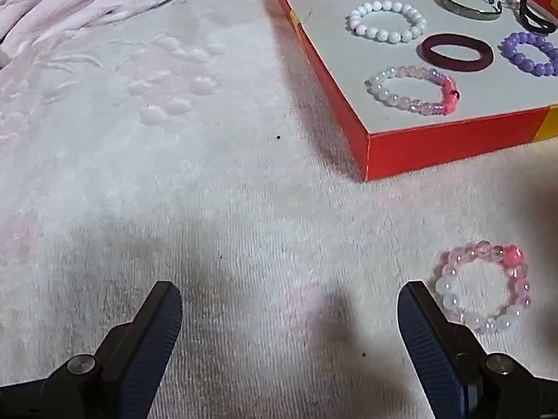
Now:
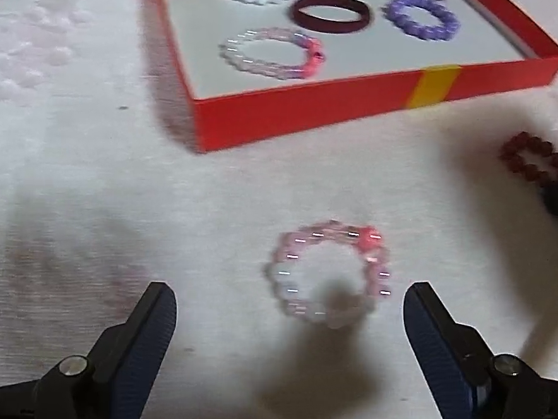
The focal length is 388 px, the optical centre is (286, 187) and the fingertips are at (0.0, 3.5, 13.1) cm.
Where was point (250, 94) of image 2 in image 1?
[410, 130]
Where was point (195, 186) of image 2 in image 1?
[361, 211]
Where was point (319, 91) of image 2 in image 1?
[464, 128]
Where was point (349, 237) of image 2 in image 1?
[496, 255]
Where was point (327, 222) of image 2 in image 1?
[479, 242]
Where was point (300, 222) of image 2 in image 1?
[455, 243]
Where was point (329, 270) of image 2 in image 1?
[482, 284]
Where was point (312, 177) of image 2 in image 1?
[460, 204]
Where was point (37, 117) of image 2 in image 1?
[190, 143]
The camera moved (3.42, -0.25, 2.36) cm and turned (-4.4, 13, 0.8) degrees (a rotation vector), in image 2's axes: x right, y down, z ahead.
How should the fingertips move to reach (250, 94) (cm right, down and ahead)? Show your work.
Match in image 1: (410, 130)
Lens distortion: too large to triangulate
Depth by eye ≈ 15.7 cm
Right of the camera = (x - centre x) * depth / focal length = (250 - 286) * 15.7 / 388 = -1.5 cm
Down from the camera = (y - centre y) * depth / focal length = (94 - 187) * 15.7 / 388 = -3.8 cm
From the fingertips = (right, down, depth) - fingertips = (-1.5, -3.8, 15.7) - (0.0, 3.5, 13.1) = (-1.5, -7.3, 2.6) cm
Would the fingertips close on that exact spot? no
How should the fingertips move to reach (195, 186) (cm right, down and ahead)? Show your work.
Match in image 1: (361, 211)
Lens distortion: small
With the camera's turn undone = (361, 211) rotated by (4.4, -13, -0.8) degrees = (272, 180)
Parallax in x = 272 - 195 = 77 px
Pixels from centre = 272 - 286 = -14 px
Depth = (focal length * move right - pixels from centre * move ahead) / parallax = (388 * 3.42 - (-14) * 2.36) / 77 = (1326.96 - (-33.04)) / 77 = 1360 / 77 = 17.7 cm
Right of the camera = (x - centre x) * depth / focal length = (195 - 286) * 17.7 / 388 = -4.2 cm
Down from the camera = (y - centre y) * depth / focal length = (186 - 187) * 17.7 / 388 = 0.0 cm
From the fingertips = (right, down, depth) - fingertips = (-4.2, 0.0, 17.7) - (0.0, 3.5, 13.1) = (-4.2, -3.5, 4.6) cm
Would the fingertips close on that exact spot? no
